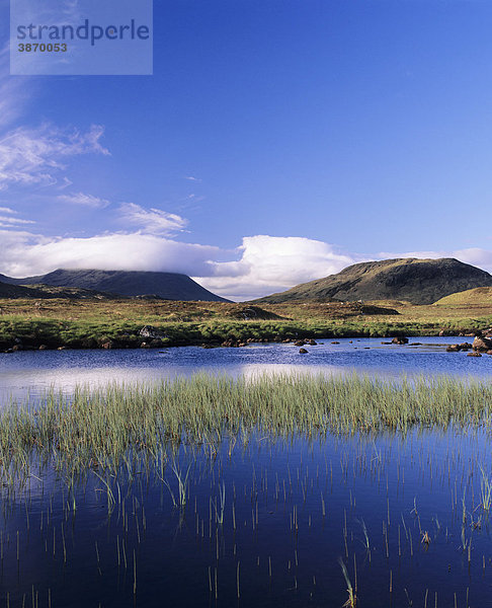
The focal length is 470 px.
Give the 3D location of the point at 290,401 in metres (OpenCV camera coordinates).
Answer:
(1.83, 4.06, 19.59)

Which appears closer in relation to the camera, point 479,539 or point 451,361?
point 479,539

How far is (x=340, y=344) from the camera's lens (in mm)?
67188

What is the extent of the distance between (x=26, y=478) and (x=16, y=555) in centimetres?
369

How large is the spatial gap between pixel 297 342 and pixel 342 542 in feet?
196

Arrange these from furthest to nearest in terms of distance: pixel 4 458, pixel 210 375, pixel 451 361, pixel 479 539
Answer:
pixel 451 361, pixel 210 375, pixel 4 458, pixel 479 539

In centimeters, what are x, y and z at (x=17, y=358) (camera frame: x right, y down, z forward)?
(-2195, 521, 4531)

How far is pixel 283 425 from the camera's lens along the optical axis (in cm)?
1741

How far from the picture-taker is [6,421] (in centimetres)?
1598

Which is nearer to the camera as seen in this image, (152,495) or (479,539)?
(479,539)

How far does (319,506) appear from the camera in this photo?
10406mm

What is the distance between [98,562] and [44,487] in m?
3.75

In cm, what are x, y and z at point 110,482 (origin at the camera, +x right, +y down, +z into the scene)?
(-330, 436, 1151)

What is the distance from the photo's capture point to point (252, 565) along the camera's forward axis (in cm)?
806

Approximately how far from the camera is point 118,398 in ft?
64.6

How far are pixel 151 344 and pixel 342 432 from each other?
4796cm

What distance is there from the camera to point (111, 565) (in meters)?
8.08

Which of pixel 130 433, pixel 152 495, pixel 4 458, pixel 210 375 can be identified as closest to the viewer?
pixel 152 495

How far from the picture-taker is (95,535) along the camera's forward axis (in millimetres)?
9047

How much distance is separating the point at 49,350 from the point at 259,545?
5093 cm

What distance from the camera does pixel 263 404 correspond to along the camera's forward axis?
19.7 meters

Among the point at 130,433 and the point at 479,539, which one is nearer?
the point at 479,539

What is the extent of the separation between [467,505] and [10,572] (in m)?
9.11
